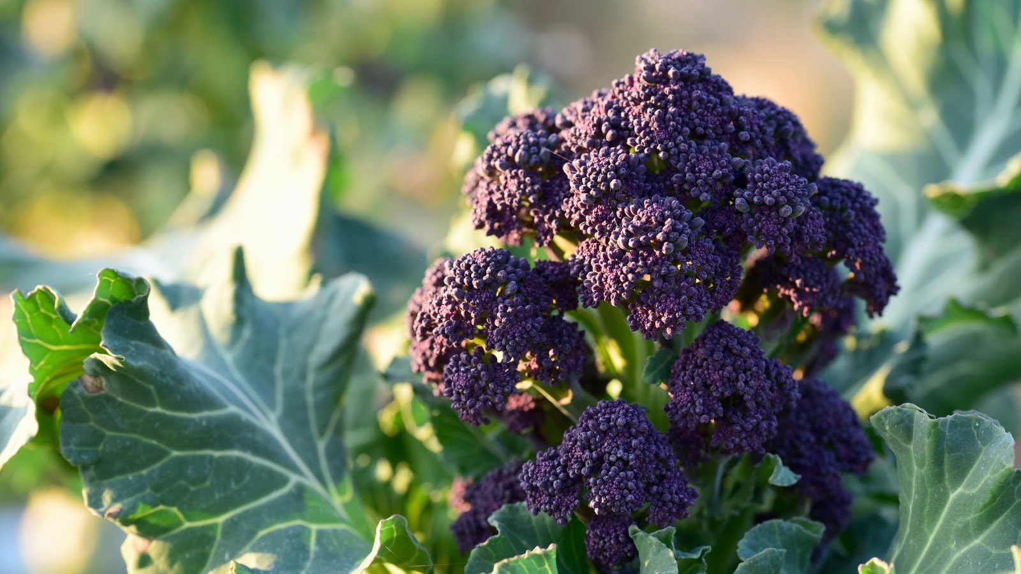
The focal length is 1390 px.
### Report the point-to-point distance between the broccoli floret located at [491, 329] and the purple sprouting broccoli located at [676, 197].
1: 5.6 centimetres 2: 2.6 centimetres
1: 5.6 centimetres

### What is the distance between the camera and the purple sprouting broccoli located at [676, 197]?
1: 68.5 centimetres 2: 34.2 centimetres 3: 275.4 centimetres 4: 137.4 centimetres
2: 34.2 centimetres

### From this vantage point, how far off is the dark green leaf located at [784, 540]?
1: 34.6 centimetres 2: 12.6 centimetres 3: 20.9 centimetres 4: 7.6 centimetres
1: 34.6 centimetres

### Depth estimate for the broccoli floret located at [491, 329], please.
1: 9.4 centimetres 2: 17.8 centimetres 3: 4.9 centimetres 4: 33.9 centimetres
4: 33.9 centimetres

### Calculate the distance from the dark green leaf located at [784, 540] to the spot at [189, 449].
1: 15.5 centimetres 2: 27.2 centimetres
1: 15.5 centimetres

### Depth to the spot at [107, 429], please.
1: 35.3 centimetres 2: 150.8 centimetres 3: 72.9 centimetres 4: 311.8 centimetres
1: 35.3 centimetres

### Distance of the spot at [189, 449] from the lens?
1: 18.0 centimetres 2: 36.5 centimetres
2: 36.5 centimetres

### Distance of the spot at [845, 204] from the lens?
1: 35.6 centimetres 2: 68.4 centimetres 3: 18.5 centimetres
1: 35.6 centimetres

